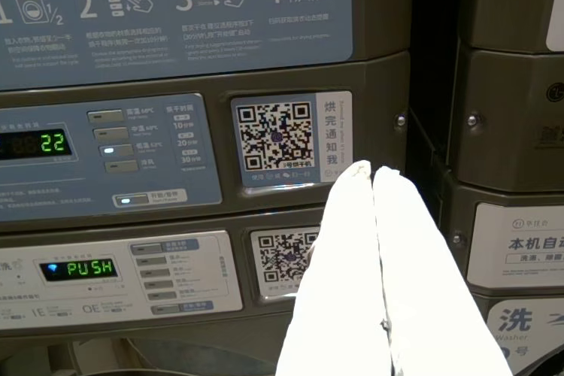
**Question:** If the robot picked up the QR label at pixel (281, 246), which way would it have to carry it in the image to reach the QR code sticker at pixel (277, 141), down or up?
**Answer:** Up.

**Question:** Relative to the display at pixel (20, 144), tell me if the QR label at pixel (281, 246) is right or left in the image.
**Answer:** Right.

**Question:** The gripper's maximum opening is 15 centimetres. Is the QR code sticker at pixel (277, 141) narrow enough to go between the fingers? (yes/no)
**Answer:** Yes.

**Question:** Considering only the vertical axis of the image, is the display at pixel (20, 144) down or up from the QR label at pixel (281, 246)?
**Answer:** Up.

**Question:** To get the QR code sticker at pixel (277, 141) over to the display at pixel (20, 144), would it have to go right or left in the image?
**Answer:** Left.

